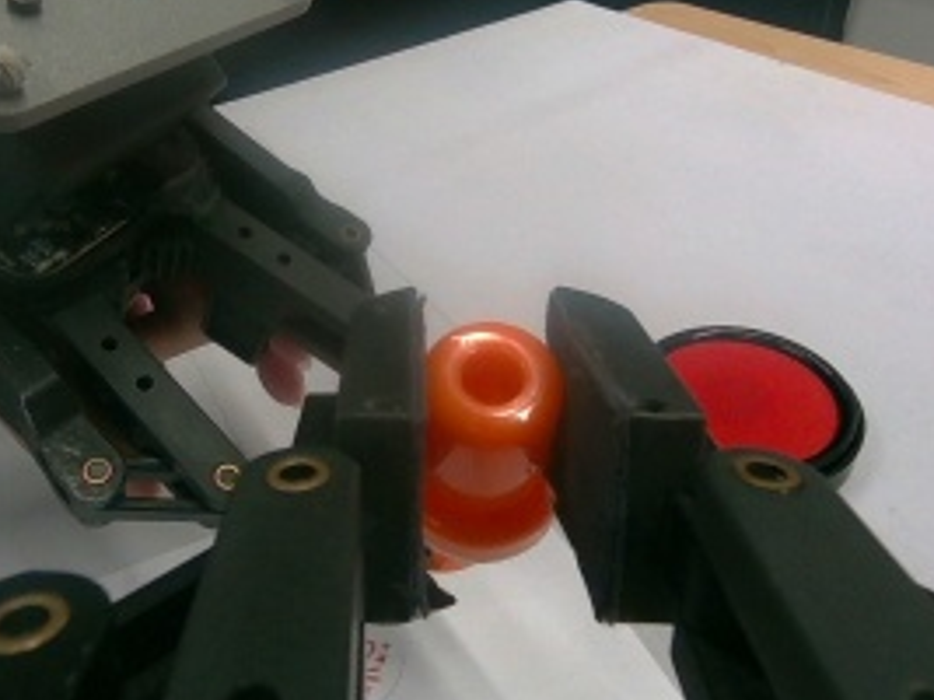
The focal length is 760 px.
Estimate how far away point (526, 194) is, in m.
0.37
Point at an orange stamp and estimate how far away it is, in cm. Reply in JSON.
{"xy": [491, 418], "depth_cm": 9.3}
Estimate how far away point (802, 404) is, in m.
0.23
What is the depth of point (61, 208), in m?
0.14
